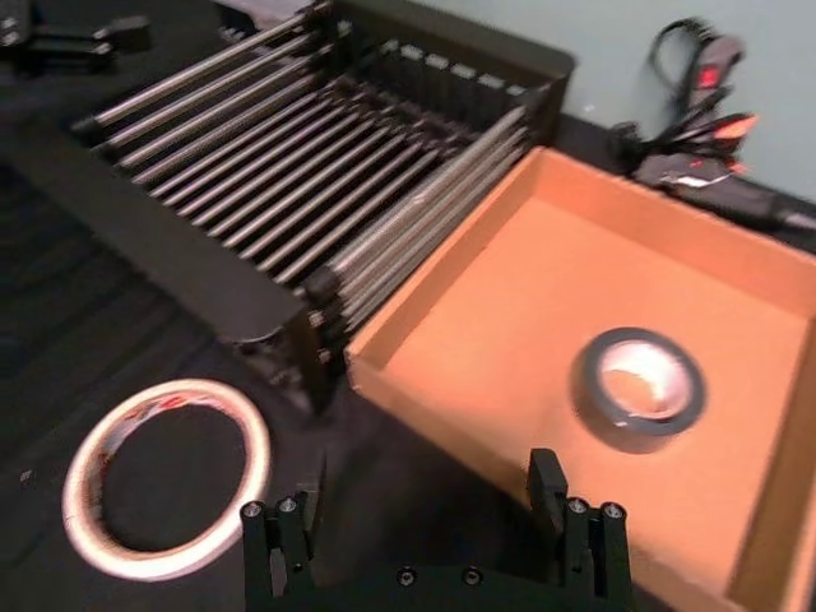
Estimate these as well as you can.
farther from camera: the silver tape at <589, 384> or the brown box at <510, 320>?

The brown box is further.

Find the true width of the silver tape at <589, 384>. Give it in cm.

About 6.1 cm across.

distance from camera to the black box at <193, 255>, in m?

Roughly 0.213 m.

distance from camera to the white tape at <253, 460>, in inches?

9.4 in, roughly.

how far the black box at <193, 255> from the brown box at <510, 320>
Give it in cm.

Roughly 17.7 cm in a straight line.

